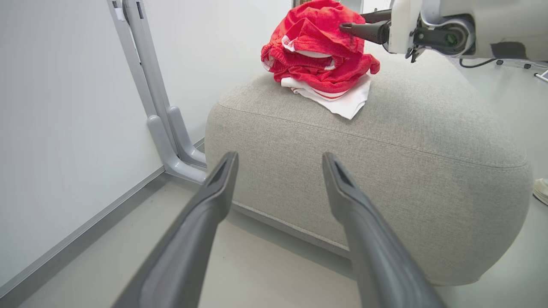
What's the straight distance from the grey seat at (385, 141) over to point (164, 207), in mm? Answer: 567 millimeters
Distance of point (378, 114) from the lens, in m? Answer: 0.309 meters
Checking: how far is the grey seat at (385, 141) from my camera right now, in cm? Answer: 28.3 centimeters
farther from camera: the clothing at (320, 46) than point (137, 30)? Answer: no
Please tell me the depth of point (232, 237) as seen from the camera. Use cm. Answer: 50.2 centimeters
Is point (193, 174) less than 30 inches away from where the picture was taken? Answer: yes
